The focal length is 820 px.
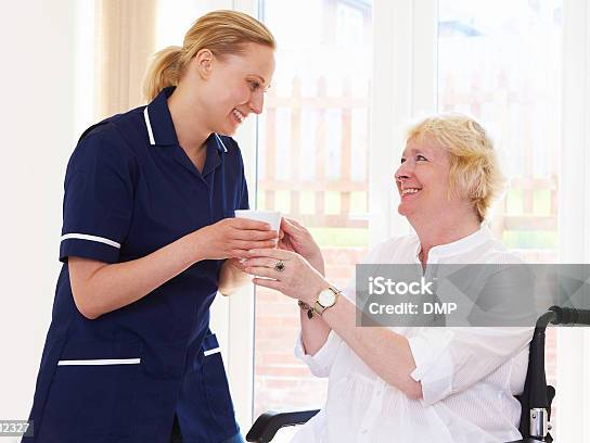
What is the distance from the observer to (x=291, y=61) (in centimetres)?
300

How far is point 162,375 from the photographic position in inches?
64.0

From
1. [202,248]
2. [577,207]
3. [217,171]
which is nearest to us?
[202,248]

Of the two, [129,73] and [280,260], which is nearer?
[280,260]

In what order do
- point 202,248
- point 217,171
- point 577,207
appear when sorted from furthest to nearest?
point 577,207 > point 217,171 > point 202,248

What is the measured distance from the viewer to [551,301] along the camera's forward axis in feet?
6.52

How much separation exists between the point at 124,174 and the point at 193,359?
1.37 feet

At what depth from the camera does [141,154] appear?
1.62m

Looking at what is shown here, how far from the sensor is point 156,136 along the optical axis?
166 cm

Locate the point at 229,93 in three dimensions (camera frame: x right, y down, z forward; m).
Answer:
(-0.13, -0.26, 1.69)

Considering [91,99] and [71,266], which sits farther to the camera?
[91,99]

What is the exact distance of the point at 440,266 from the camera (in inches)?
68.7

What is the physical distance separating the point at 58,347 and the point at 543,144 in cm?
179

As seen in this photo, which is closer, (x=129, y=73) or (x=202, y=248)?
(x=202, y=248)

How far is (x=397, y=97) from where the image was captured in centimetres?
283

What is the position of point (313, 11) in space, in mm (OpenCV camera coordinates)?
(69, -763, 2988)

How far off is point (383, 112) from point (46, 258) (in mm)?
1302

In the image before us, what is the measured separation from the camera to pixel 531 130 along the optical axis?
9.00 feet

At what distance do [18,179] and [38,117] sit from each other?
231mm

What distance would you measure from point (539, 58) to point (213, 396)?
66.1 inches

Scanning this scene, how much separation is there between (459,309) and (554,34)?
1439 mm

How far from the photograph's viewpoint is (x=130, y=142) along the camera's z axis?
63.8 inches

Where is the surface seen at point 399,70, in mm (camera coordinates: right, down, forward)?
(361, -521, 2832)
